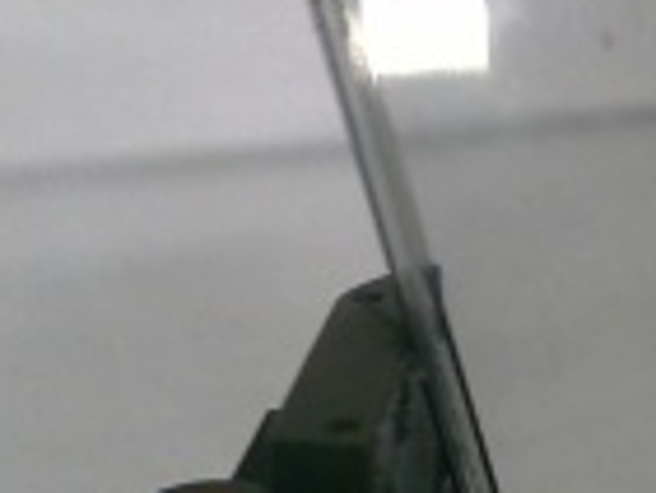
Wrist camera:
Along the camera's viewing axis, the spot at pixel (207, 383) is 5.4 in out.
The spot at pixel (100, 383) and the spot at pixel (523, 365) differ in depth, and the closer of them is the spot at pixel (100, 383).
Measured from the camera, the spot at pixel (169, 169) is 6.1 in away.
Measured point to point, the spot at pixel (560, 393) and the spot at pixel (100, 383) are 2.8 in apart.
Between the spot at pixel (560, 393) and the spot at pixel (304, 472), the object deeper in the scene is the spot at pixel (560, 393).
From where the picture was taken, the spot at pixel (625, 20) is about 8.7 in away.
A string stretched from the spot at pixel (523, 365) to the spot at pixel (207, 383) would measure 2.0 in.
